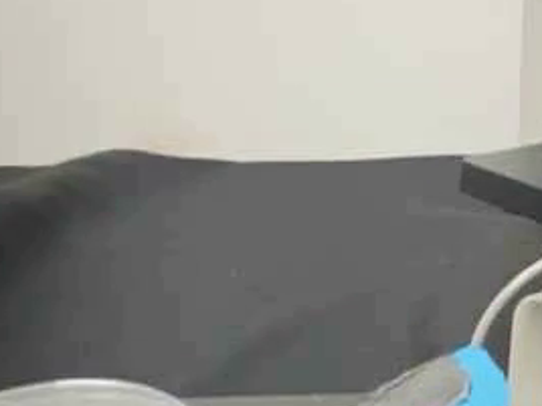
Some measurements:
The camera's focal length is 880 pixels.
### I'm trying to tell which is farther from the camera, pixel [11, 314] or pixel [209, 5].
pixel [209, 5]

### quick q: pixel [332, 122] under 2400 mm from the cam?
yes

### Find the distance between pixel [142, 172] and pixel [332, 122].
~242 mm

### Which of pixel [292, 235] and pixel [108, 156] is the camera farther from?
pixel [108, 156]

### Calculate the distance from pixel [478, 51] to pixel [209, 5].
~329 mm

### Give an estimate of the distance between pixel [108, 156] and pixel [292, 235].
~344 mm

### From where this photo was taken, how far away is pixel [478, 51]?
~1059 mm

